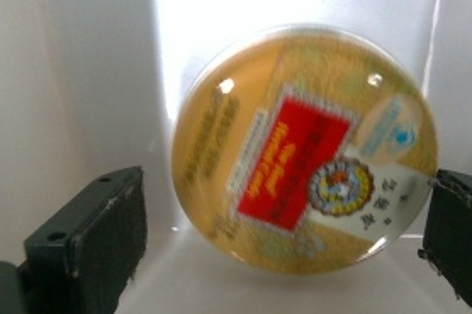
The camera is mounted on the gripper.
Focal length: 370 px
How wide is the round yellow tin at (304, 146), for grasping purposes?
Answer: 69 millimeters
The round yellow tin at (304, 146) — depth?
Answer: 92 millimeters
